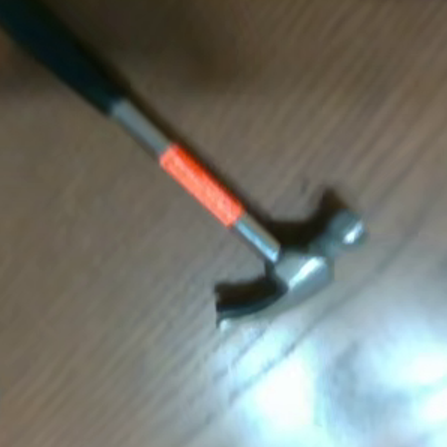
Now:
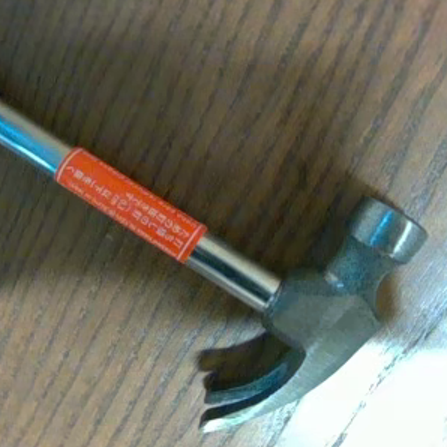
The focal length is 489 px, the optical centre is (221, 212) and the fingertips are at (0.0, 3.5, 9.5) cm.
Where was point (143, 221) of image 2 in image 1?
[209, 197]
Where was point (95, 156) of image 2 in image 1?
[184, 149]
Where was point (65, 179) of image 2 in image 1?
[165, 163]
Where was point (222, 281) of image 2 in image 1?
[248, 241]
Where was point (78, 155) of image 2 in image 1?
[175, 148]
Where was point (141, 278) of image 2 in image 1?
[194, 229]
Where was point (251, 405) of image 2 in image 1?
[247, 317]
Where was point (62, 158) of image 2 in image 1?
[164, 148]
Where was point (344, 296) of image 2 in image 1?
[317, 261]
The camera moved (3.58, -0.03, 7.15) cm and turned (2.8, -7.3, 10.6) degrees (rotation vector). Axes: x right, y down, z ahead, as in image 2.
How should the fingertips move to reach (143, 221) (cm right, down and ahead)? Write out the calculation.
In image 1: (209, 197)
Lens distortion: small
With the camera's turn undone = (209, 197) rotated by (-2.8, 7.3, -10.6) degrees = (271, 217)
Parallax in x = 271 - 143 = 128 px
Pixels from centre = 271 - 221 = 50 px
Depth = (focal length * move right - pixels from centre * move ahead) / parallax = (489 * 3.58 - 50 * 7.15) / 128 = (1750.62 - 357.5) / 128 = 1393.12 / 128 = 10.9 cm
Right of the camera = (x - centre x) * depth / focal length = (143 - 221) * 10.9 / 489 = -1.7 cm
Down from the camera = (y - centre y) * depth / focal length = (221 - 212) * 10.9 / 489 = 0.2 cm
Offset = (right, down, depth) - fingertips = (-1.7, 0.2, 10.9) - (0.0, 3.5, 9.5) = (-1.7, -3.3, 1.4) cm
If I closed now, would that point be between the fingertips? no
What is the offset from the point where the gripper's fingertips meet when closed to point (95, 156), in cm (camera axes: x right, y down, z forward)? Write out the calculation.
In image 1: (184, 149)
Lens distortion: small
With the camera's turn undone = (184, 149) rotated by (-2.8, 7.3, -10.6) degrees = (237, 175)
Parallax in x = 237 - 95 = 142 px
Pixels from centre = 237 - 221 = 16 px
Depth = (focal length * move right - pixels from centre * move ahead) / parallax = (489 * 3.58 - 16 * 7.15) / 142 = (1750.62 - 114.4) / 142 = 1636.22 / 142 = 11.5 cm
Right of the camera = (x - centre x) * depth / focal length = (95 - 221) * 11.5 / 489 = -3.0 cm
Down from the camera = (y - centre y) * depth / focal length = (156 - 212) * 11.5 / 489 = -1.3 cm
Offset = (right, down, depth) - fingertips = (-3.0, -1.3, 11.5) - (0.0, 3.5, 9.5) = (-3.0, -4.8, 2.0) cm
If I closed now, would that point be between the fingertips? no
